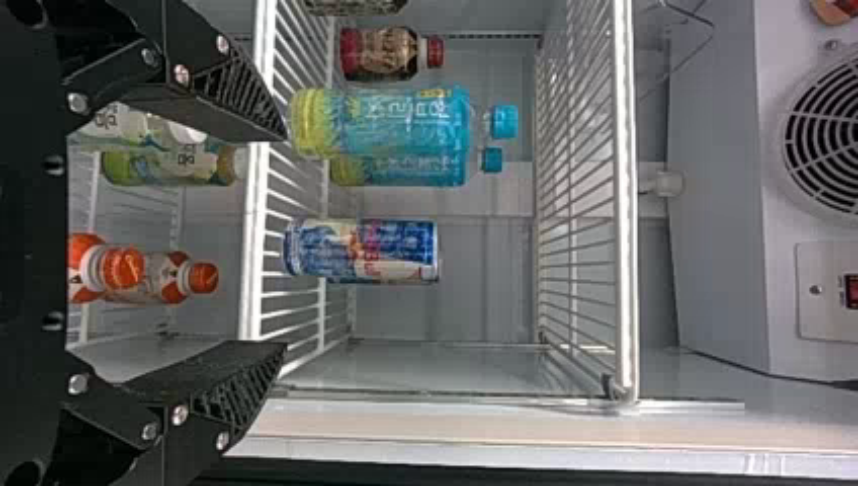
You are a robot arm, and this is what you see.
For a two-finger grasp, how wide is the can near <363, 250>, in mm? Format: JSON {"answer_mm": 55}
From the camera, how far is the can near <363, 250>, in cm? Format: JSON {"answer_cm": 37.6}
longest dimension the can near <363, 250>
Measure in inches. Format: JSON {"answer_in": 5.3}
